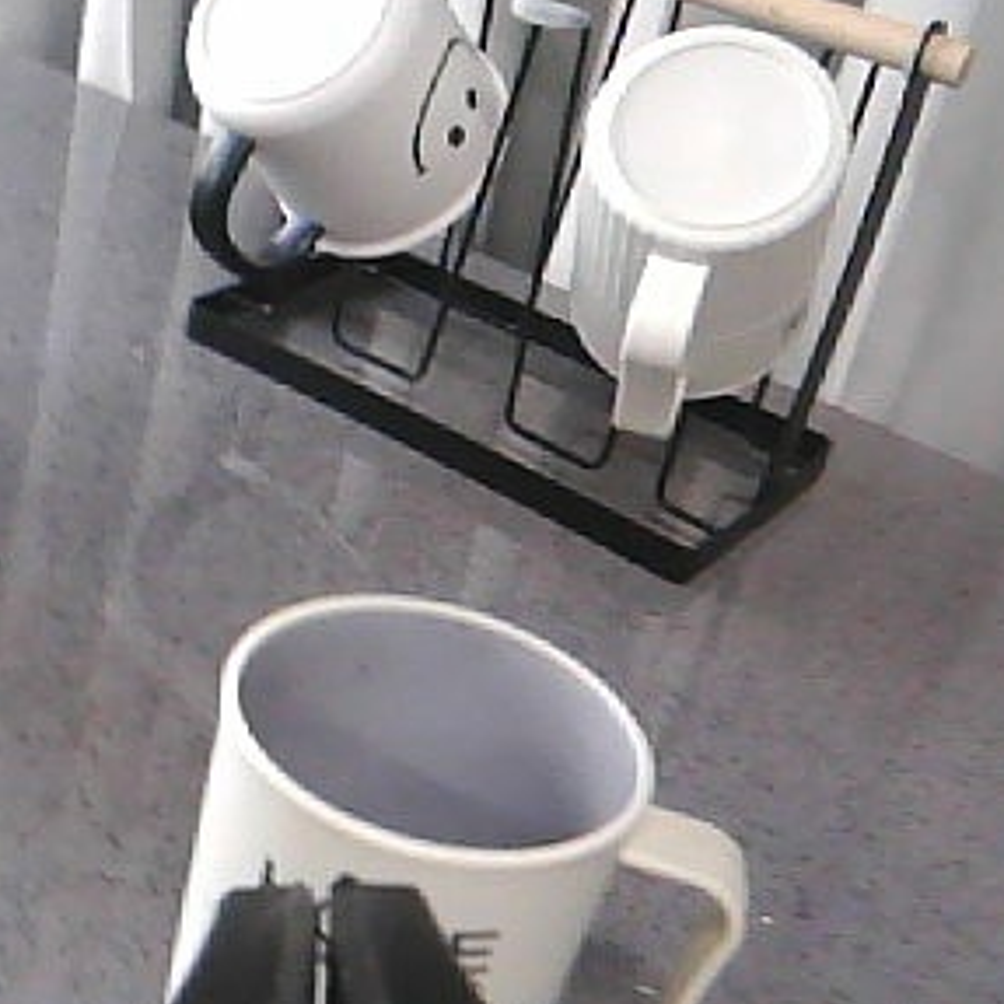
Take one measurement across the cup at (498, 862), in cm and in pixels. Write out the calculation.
Actual size ≈ 10.5 cm
Edges: (213, 766), (736, 942)
Size in the image = sqrt((736 - 213)^2 + (942 - 766)^2) = 552 px
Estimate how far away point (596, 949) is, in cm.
42.1
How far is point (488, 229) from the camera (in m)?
0.812
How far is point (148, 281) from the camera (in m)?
0.681
